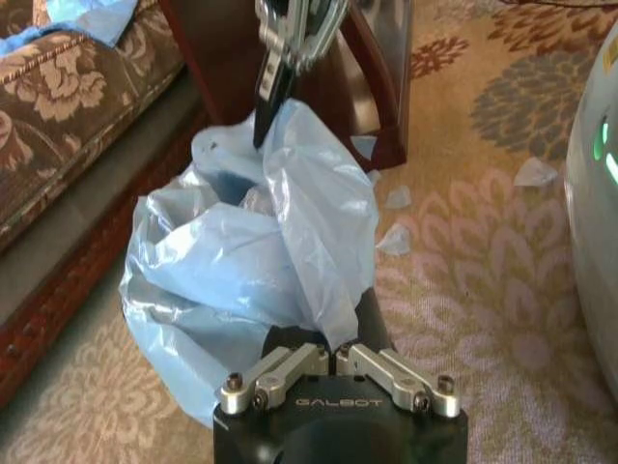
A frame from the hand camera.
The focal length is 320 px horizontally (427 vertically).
Query: What's the straight distance from pixel <195, 76> over to pixel <279, 259>? (Unit: cm)
Result: 68.4 centimetres.
Query: what's the gap in depth from pixel <279, 259> to pixel <142, 413>
(Unit: cm)
Result: 37.8 centimetres.
Query: Of pixel <500, 187> and pixel <253, 181>, which is a longer way from the camera?
Result: Pixel <500, 187>.
Query: Tell me how far into the scene pixel <561, 388> sits, measured from the camera. (Unit: cm)
Result: 34.2 centimetres.
Query: How far does pixel <513, 327> lie from the point of view of this shot? (Unit: cm)
Result: 40.3 centimetres.
Query: Looking at this photo, what's the depth of pixel <195, 76>? (Unit: cm)
Result: 75.0 centimetres.
